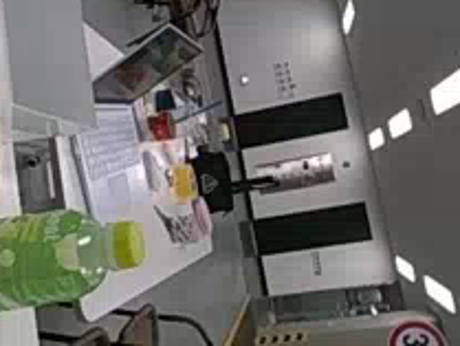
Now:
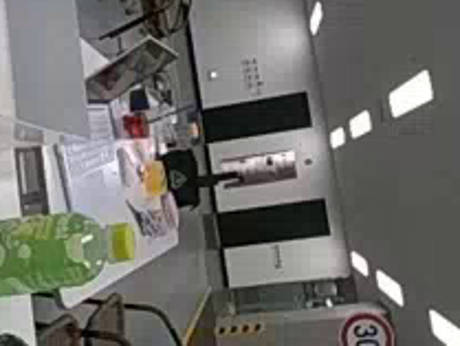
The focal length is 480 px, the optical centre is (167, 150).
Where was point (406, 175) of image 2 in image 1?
[452, 174]
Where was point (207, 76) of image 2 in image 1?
[239, 81]
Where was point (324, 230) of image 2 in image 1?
[365, 235]
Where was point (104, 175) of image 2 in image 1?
[128, 178]
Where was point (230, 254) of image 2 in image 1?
[268, 262]
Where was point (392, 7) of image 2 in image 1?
out of view
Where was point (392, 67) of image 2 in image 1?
[433, 62]
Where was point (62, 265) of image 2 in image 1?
[52, 274]
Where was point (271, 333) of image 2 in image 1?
[315, 343]
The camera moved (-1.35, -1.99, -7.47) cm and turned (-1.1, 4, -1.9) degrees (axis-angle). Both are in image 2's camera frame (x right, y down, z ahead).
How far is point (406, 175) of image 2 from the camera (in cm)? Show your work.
Match in image 1: (452, 174)
Lens distortion: small
Corrected for the turn = (452, 174) rotated by (1.1, -4, 1.9) degrees = (407, 173)
Parallax in y = 173 - 175 = -2 px, too small to triangulate
Estimated depth ≈ 472.3 cm
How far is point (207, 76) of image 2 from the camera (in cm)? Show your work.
Match in image 1: (239, 81)
Lens distortion: small
Corrected for the turn = (239, 81) rotated by (1.1, -4, 1.9) degrees = (208, 74)
Parallax in y = 74 - 76 = -2 px, too small to triangulate
Estimated depth ≈ 729.6 cm
